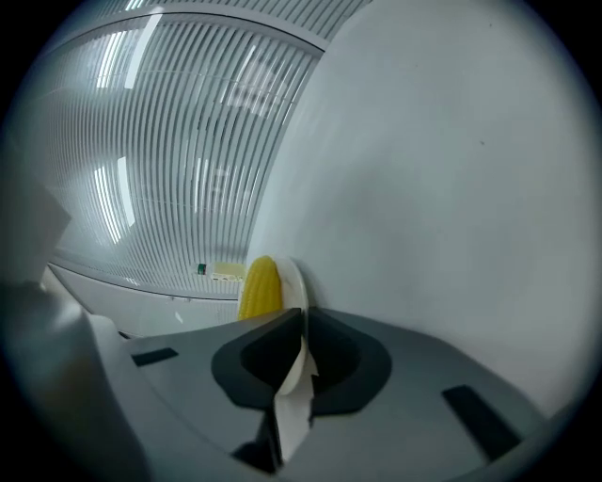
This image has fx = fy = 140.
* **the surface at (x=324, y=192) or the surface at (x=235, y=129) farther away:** the surface at (x=235, y=129)
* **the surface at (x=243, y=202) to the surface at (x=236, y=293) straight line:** 537 mm
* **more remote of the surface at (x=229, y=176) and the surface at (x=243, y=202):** the surface at (x=243, y=202)
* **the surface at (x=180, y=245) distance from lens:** 438 mm
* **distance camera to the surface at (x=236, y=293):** 716 mm
